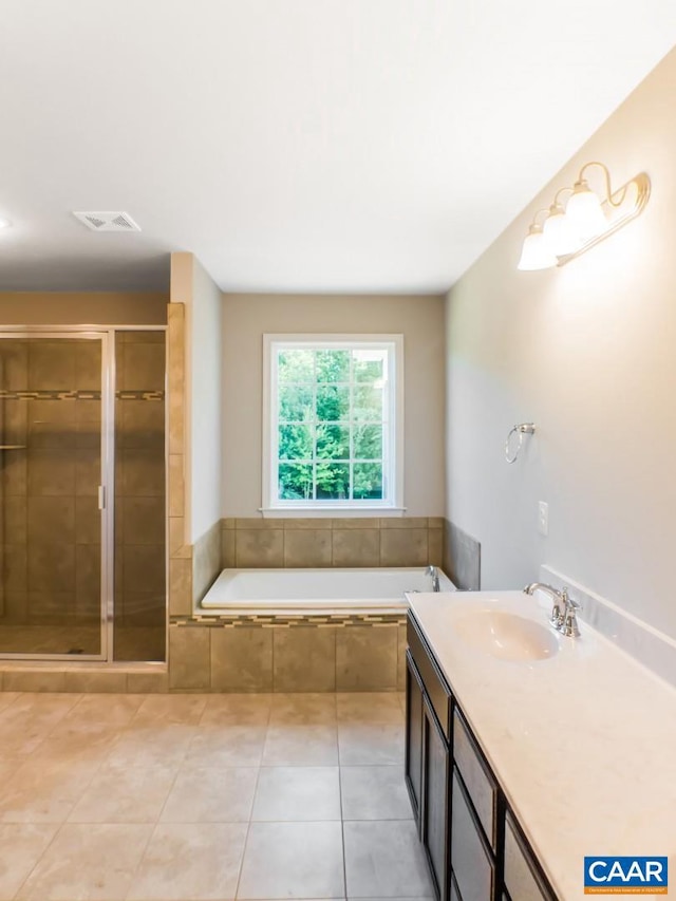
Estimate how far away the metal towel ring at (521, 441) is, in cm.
234.6
